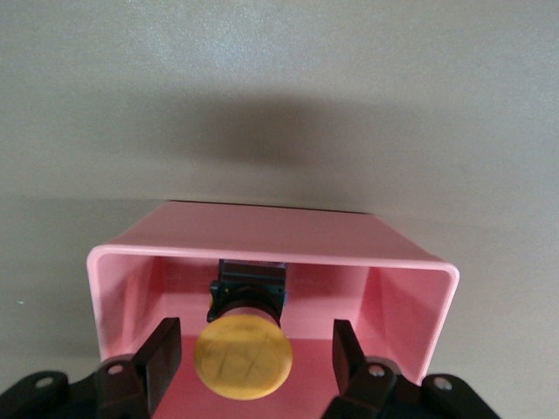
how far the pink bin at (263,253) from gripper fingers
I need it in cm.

5.8 centimetres

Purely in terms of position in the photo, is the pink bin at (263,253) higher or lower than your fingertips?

higher

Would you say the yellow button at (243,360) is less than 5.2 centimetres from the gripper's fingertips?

yep

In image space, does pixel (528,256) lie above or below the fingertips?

above

